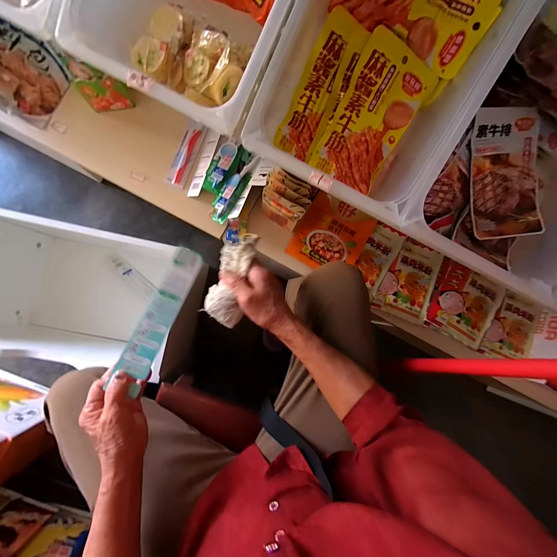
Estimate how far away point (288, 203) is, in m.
0.466
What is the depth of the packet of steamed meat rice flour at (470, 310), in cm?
58.1
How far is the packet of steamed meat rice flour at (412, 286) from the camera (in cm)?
57.7
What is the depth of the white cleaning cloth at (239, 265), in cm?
36.8
